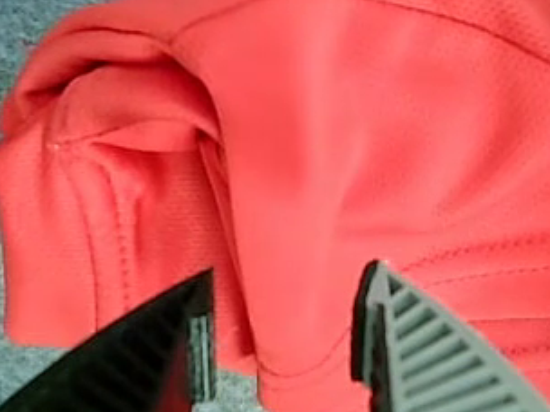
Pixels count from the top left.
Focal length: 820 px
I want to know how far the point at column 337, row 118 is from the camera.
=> It's about 14.1 centimeters away.
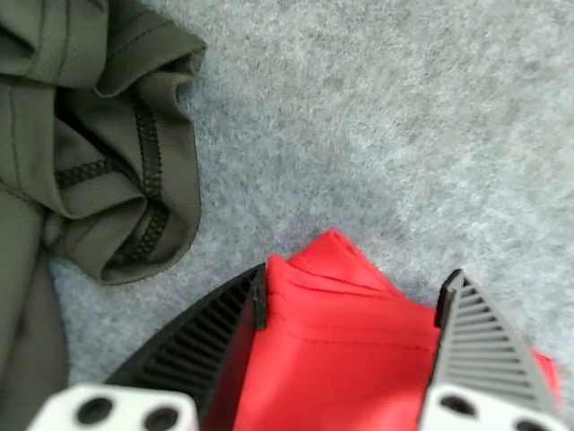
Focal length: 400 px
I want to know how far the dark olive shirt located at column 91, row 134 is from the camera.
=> It's about 13.2 centimeters away.
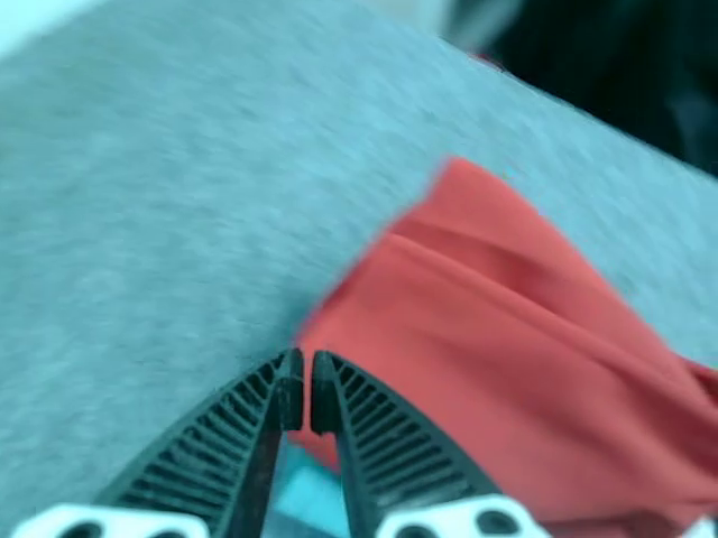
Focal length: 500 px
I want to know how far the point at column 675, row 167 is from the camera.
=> It's about 38.6 centimeters away.
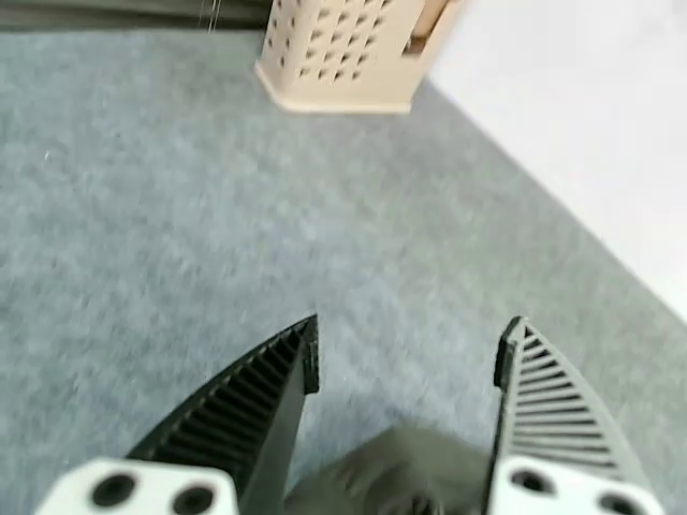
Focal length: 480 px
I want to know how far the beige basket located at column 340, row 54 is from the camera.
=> It's about 37.5 centimeters away.
